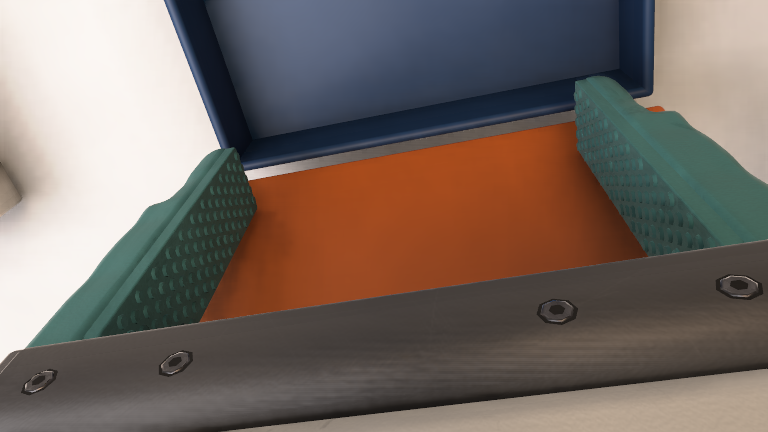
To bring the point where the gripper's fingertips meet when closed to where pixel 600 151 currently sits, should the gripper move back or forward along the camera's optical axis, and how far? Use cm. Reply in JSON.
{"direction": "back", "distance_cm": 3.3}

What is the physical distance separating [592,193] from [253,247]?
0.108 meters

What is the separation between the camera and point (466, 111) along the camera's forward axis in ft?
0.694

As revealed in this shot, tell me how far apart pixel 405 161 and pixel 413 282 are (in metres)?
0.058

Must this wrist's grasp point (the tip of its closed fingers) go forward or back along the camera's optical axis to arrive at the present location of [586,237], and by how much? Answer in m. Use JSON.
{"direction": "back", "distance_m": 0.030}

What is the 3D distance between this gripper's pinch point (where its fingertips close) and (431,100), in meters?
0.050

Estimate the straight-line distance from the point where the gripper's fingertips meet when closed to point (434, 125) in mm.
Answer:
27

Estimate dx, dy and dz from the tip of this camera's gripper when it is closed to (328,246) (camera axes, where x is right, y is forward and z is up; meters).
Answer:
(-0.024, -0.009, -0.032)

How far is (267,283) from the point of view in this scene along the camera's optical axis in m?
0.169

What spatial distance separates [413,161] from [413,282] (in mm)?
57

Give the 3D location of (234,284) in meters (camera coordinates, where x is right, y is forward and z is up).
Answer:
(-0.046, 0.172, -0.021)

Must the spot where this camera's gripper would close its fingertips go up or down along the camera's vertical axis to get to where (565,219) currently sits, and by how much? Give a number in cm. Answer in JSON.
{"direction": "down", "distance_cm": 2.3}

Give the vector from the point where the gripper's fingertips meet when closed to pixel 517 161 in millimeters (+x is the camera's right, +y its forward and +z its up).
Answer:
(38, 1, -4)

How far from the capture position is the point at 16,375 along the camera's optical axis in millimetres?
80

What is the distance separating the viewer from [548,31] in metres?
0.211

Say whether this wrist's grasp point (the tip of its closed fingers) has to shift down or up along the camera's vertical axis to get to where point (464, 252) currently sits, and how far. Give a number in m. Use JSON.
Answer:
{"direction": "down", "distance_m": 0.033}

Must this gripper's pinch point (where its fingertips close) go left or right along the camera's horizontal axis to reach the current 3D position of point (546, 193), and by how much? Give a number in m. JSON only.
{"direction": "right", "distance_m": 0.043}

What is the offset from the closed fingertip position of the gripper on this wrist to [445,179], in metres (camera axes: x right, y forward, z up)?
(0.014, 0.003, -0.010)

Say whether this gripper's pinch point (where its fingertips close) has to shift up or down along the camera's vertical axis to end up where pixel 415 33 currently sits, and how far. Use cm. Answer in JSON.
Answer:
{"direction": "up", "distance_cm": 4.8}

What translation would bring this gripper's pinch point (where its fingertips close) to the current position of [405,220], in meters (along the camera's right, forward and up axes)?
(0.000, -0.008, -0.024)
